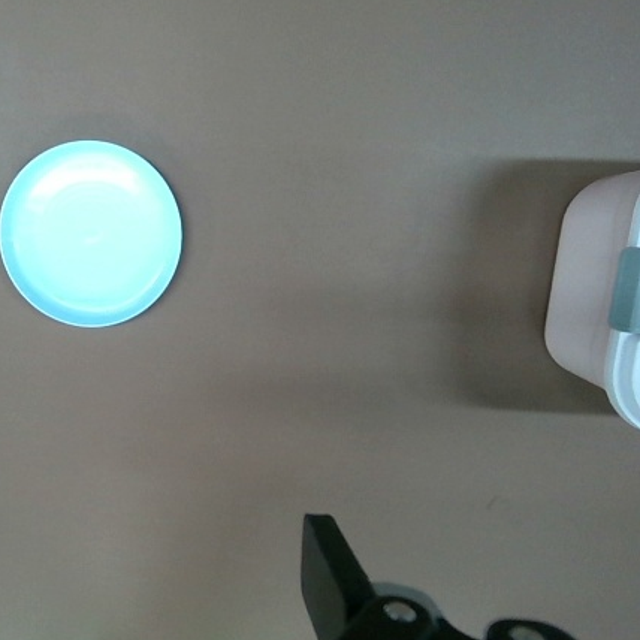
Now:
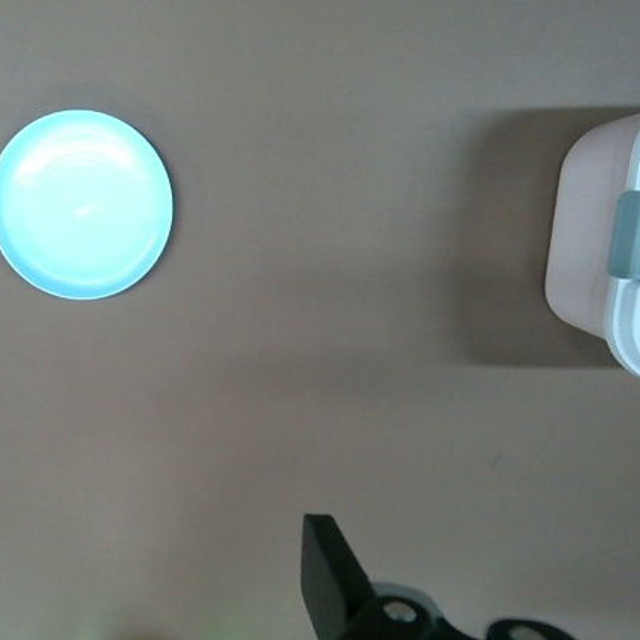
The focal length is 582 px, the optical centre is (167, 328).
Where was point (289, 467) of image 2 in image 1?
[286, 501]
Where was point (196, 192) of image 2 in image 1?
[205, 225]
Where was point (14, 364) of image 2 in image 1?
[15, 387]
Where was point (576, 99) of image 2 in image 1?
[579, 152]
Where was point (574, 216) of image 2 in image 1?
[576, 265]
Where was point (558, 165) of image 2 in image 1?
[560, 214]
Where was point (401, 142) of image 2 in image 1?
[408, 186]
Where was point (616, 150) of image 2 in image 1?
[618, 205]
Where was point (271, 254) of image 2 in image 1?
[276, 290]
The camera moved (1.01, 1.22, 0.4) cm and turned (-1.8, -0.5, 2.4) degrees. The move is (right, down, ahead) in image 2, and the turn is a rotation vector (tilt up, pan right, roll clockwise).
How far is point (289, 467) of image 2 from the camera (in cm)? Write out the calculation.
Match in image 1: (286, 501)
Lens distortion: small
Corrected for the turn = (286, 501) rotated by (1.8, 0.5, -2.4) degrees = (297, 476)
Disparity in y = 476 - 467 = 9 px, too small to triangulate
Depth by eye ≈ 64.6 cm
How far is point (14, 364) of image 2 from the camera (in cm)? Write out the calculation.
Match in image 1: (15, 387)
Lens distortion: small
Corrected for the turn = (15, 387) rotated by (1.8, 0.5, -2.4) degrees = (23, 375)
Disparity in y = 375 - 364 = 11 px
Pixels from centre = 375 - 328 = 47 px
Depth = (focal length · move down - pixels from centre · move ahead) / disparity = (582 · 1.22 - 47 · 0.4) / 11 = (710.04 - 18.8) / 11 = 691.24 / 11 = 62.8 cm
